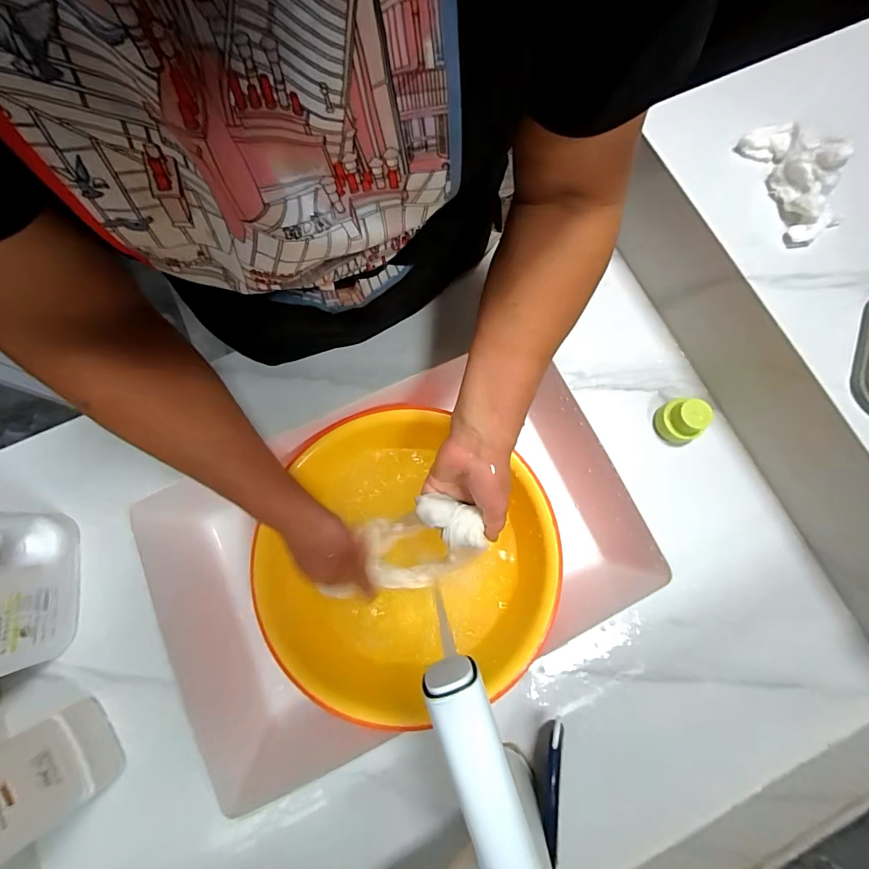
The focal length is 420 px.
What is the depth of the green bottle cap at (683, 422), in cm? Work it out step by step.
Edge pixels: (652, 419), (713, 419)
True span: about 6.5 cm
Apparent span = 713 - 652 = 61 px
Depth = focal length * true span / apparent span = 420 * 6.5 / 61 = 44.8 cm
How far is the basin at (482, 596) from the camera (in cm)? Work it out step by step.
Edge pixels: (405, 406), (405, 730)
True span: about 37.3 cm
Apparent span = 730 - 406 = 324 px
Depth = focal length * true span / apparent span = 420 * 37.3 / 324 = 48.4 cm
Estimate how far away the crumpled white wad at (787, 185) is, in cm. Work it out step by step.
Edge pixels: (793, 123), (793, 248)
True span: about 11.3 cm
Apparent span = 248 - 123 = 125 px
Depth = focal length * true span / apparent span = 420 * 11.3 / 125 = 38.0 cm
